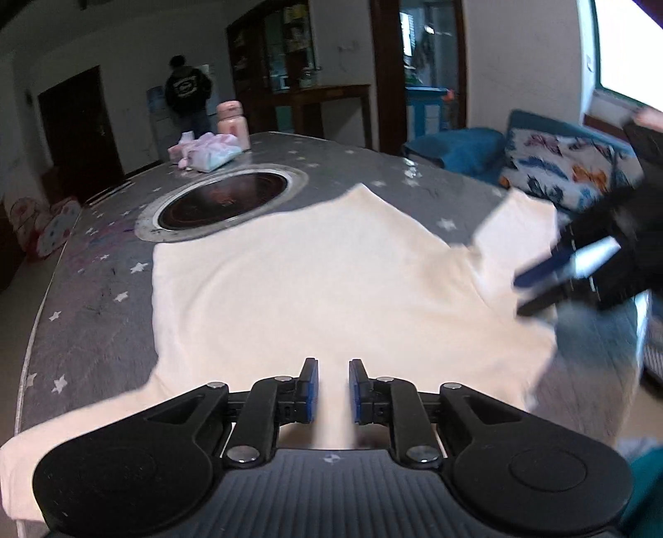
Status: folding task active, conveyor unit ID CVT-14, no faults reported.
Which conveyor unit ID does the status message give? The conveyor unit ID is CVT-14.
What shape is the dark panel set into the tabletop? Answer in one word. Round
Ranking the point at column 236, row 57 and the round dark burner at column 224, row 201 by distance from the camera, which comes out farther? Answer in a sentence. The point at column 236, row 57 is the farther one.
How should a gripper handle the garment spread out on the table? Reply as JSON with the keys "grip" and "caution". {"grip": "pinch the fabric gently at an edge or sleeve", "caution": "lift slowly so the cloth does not bunch up or snag"}
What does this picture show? A cream long-sleeved garment lies spread on a grey star-patterned table in front of a black gripper, with another black gripper at the right and a person standing in the background of the room.
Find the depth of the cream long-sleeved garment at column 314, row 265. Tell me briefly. Maybe 28.7 centimetres.
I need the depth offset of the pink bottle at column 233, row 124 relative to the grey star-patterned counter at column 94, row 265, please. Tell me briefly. About 34.0 centimetres further away.
